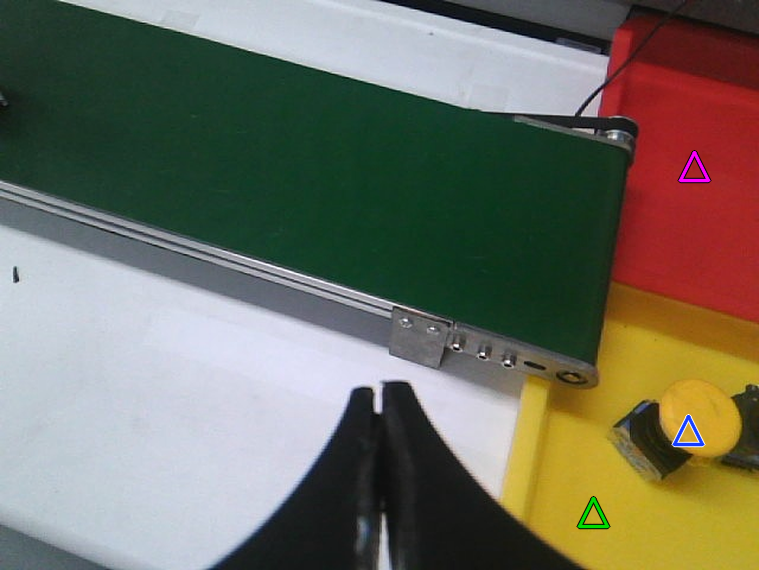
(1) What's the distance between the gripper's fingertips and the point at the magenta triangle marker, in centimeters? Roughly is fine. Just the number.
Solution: 43
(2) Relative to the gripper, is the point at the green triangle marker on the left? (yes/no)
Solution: no
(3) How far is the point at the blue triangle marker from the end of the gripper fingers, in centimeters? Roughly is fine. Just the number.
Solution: 23
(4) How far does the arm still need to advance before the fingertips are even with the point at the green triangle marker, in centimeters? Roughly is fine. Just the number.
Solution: 17
